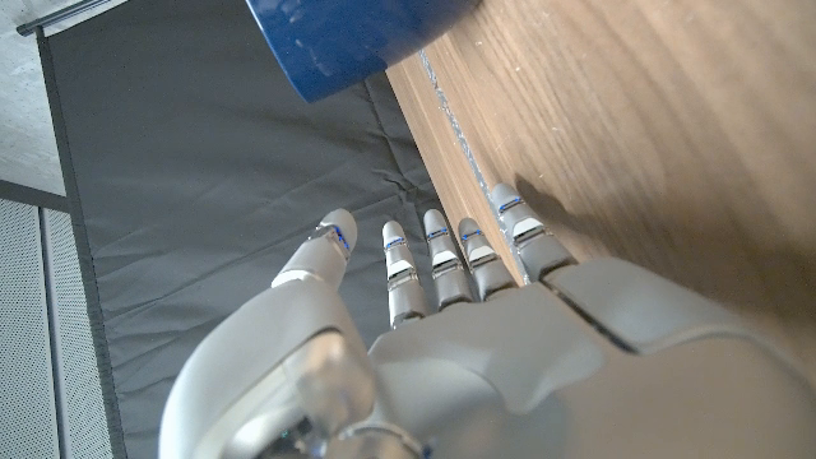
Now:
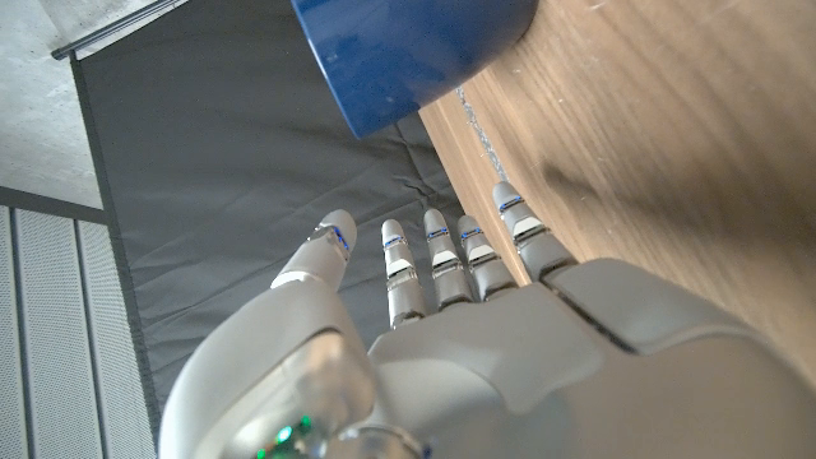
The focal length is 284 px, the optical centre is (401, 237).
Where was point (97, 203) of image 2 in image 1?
[62, 189]
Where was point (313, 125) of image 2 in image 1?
[292, 115]
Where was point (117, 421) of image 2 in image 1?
[78, 421]
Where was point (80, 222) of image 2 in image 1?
[46, 210]
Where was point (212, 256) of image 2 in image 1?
[182, 247]
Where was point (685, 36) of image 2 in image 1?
out of view
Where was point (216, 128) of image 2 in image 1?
[190, 113]
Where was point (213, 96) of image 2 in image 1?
[189, 80]
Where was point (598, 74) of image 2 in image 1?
[549, 31]
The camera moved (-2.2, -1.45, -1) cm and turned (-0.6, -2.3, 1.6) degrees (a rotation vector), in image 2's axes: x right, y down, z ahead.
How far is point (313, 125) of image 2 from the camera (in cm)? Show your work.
In image 1: (292, 115)
Lens distortion: small, but non-square pixels can throw off triangulation
Estimated depth ≈ 64.0 cm
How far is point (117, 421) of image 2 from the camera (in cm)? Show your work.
In image 1: (78, 421)
Lens distortion: small, but non-square pixels can throw off triangulation
Estimated depth ≈ 111.9 cm
